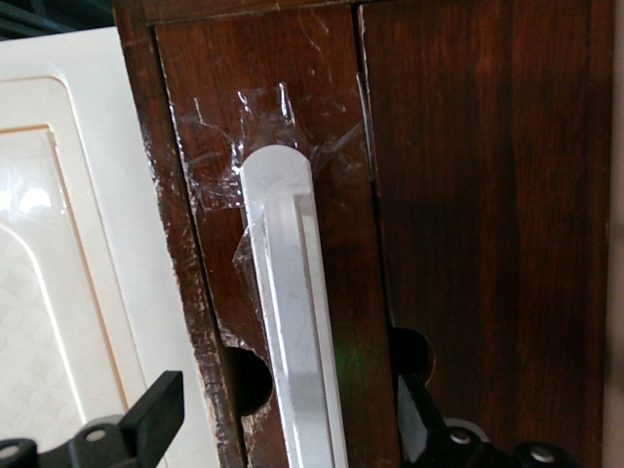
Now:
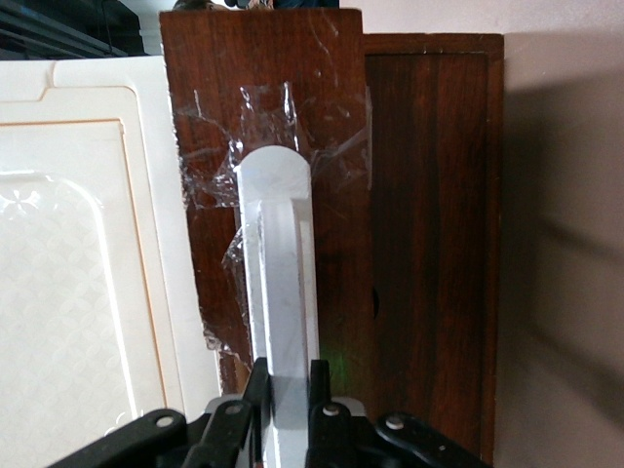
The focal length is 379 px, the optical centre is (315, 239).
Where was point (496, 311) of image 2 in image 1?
[603, 358]
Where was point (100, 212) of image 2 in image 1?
[38, 256]
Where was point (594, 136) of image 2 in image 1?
out of view
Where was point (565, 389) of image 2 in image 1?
out of view
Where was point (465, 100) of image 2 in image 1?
[555, 56]
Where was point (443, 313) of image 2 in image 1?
[525, 366]
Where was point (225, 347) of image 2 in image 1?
moved
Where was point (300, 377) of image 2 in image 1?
moved
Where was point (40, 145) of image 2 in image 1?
out of view
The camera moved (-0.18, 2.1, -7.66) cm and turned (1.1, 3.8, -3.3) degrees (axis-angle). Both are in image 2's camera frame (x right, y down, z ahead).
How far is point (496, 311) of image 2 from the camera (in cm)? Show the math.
Same point in image 1: (603, 358)
Lens distortion: small
Without the rotation = (603, 358) rotated by (-1.1, -3.8, 3.3) degrees = (560, 375)
Parallax in x = 560 - 496 = 64 px
Pixels from centre = 560 - 315 = 245 px
Depth = (focal length * move right - pixels from centre * move ahead) / parallax = (379 * (-0.18) - 245 * (-7.66)) / 64 = (-68.22 - (-1876.7)) / 64 = 1808.48 / 64 = 28.3 cm
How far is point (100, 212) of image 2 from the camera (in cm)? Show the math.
Same point in image 1: (38, 256)
Lens distortion: small
Without the rotation = (38, 256) rotated by (-1.1, -3.8, 3.3) degrees = (-4, 247)
Parallax in x = -4 - 100 = -104 px
Pixels from centre = -4 - 315 = -319 px
Depth = (focal length * move right - pixels from centre * move ahead) / parallax = (379 * (-0.18) - (-319) * (-7.66)) / (-104) = (-68.22 - 2443.54) / (-104) = -2511.76 / (-104) = 24.2 cm
